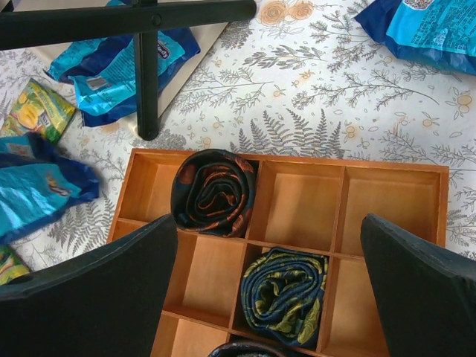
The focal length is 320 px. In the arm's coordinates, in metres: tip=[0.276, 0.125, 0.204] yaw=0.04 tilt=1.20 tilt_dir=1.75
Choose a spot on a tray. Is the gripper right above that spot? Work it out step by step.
Tray: pixel (318, 193)
Going straight down, the gripper lands at: (327, 250)
Gap right in the picture ≈ -0.014 m
Gap up in the picture ≈ 0.065 m
Picture right, in the arm's axes = (cos(yaw), sin(yaw)) = (cos(0.04), sin(0.04)) = (0.999, 0.040)
Picture up, in the arm's axes = (-sin(yaw), cos(yaw)) = (-0.040, 0.999)
Move = gap right × picture right + gap up × picture up = -0.014 × (0.999, 0.040) + 0.065 × (-0.040, 0.999) = (-0.017, 0.064) m
Goal = tip + move = (0.276, 0.125) + (-0.017, 0.064) = (0.259, 0.189) m
Distance to move = √((-0.017)² + 0.064²) = 0.066 m
Lined up (within 0.02 m)? 0.066 ≥ 0.02, so no
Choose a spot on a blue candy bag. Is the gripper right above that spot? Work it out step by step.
Blue candy bag: pixel (18, 184)
Going straight down, the gripper lands at: (327, 250)
Gap right in the picture ≈ -0.353 m
Gap up in the picture ≈ 0.084 m
Picture right, in the arm's axes = (cos(yaw), sin(yaw)) = (cos(0.04), sin(0.04)) = (0.999, 0.040)
Picture up, in the arm's axes = (-sin(yaw), cos(yaw)) = (-0.040, 0.999)
Move = gap right × picture right + gap up × picture up = -0.353 × (0.999, 0.040) + 0.084 × (-0.040, 0.999) = (-0.356, 0.070) m
Goal = tip + move = (0.276, 0.125) + (-0.356, 0.070) = (-0.080, 0.195) m
Distance to move = √((-0.356)² + 0.070²) = 0.363 m
Lined up (within 0.02 m)? 0.363 ≥ 0.02, so no
